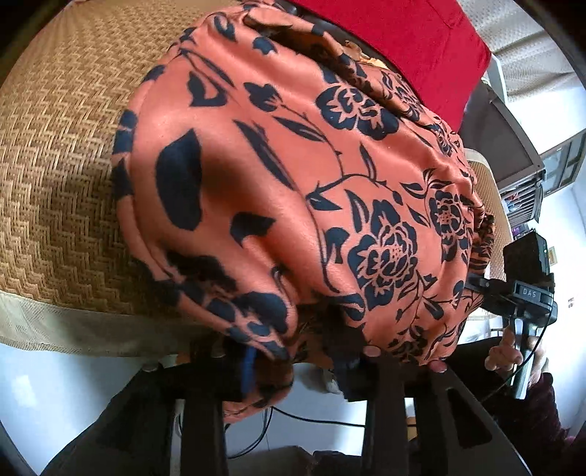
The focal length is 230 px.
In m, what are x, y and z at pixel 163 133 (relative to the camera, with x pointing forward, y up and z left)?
(0.055, 0.037, 0.040)

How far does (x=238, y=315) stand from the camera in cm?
7.8

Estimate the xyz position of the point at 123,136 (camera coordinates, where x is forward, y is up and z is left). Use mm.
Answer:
(51, 38, 55)

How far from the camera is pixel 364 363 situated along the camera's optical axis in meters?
0.084

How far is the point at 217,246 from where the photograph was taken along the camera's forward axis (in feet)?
0.232

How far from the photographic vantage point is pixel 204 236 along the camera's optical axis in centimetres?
6.9

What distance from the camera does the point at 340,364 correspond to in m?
0.085

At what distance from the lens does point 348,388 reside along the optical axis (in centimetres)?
7.9

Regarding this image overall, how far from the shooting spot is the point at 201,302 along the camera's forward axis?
74 millimetres

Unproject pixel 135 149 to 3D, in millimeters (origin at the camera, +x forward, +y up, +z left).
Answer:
(53, 32, 49)

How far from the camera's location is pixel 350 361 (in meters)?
0.085

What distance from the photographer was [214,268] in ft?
0.233
